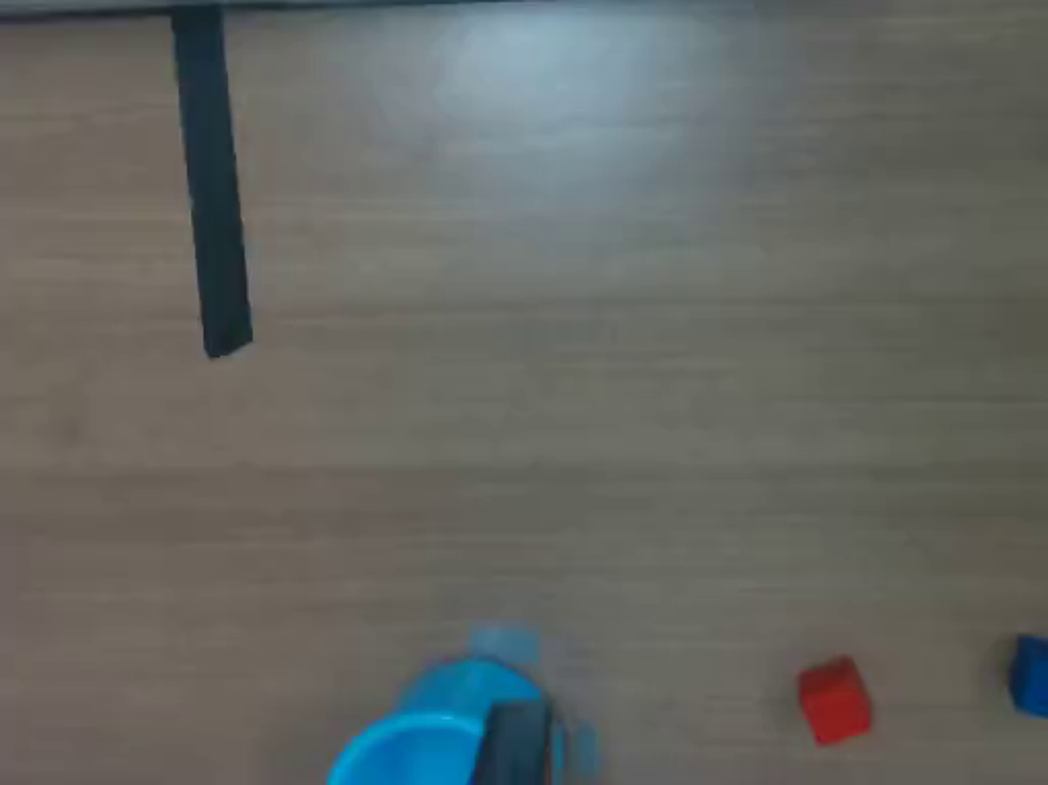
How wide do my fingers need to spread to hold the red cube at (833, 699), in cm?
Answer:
about 3.0 centimetres
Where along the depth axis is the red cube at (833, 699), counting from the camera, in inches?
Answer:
about 22.0 inches
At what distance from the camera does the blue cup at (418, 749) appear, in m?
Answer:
about 0.600 metres
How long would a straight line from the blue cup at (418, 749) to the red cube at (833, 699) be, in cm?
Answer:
about 19.9 centimetres
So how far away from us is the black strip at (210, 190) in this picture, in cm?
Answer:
about 57.7 centimetres
